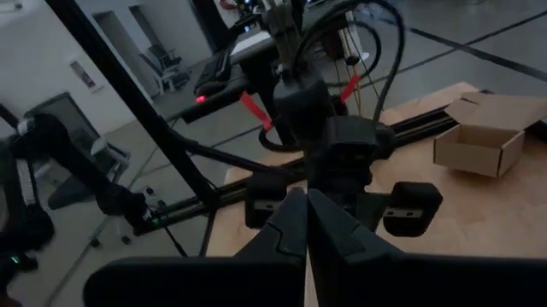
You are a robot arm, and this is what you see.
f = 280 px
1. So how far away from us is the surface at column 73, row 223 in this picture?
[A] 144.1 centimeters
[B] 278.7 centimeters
B
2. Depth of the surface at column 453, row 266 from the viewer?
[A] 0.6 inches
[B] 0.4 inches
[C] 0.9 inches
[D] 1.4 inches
D
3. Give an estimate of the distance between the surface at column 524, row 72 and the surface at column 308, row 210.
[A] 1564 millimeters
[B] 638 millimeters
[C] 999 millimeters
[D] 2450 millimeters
D
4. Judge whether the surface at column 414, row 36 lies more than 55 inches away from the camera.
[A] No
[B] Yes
B
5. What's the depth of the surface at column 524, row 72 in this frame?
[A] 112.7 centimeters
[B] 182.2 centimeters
B
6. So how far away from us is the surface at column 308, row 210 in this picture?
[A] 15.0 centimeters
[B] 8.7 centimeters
B
